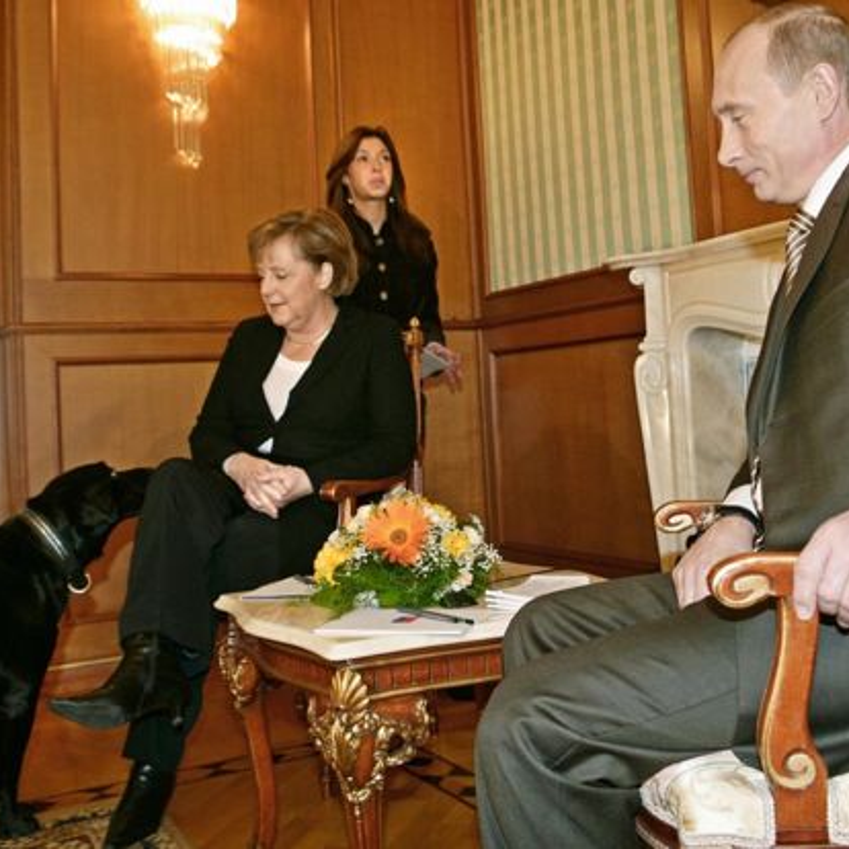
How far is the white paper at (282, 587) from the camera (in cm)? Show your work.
Edge pixels: (239, 594), (314, 591)
Actual size ≈ 16.2 cm
Size in the image = √((314 - 239)² + (594 - 591)²) = 75 px
Focal length ≈ 1030 px
Depth = focal length × actual size / size in the image = 1030 × 16.2 / 75 = 222.5 cm
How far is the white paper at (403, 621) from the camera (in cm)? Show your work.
Edge pixels: (318, 626), (473, 624)
Actual size ≈ 27.2 cm
Size in the image = √((473 - 318)² + (626 - 624)²) = 155 px
Depth = focal length × actual size / size in the image = 1030 × 27.2 / 155 = 180.7 cm
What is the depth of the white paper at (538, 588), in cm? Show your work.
Edge pixels: (487, 607), (585, 573)
Actual size ≈ 21.0 cm
Size in the image = √((585 - 487)² + (607 - 573)²) = 104 px
Depth = focal length × actual size / size in the image = 1030 × 21.0 / 104 = 208.0 cm
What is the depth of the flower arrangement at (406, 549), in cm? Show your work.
Edge pixels: (312, 567), (501, 559)
Actual size ≈ 36.4 cm
Size in the image = √((501 - 312)² + (567 - 559)²) = 189 px
Depth = focal length × actual size / size in the image = 1030 × 36.4 / 189 = 198.4 cm
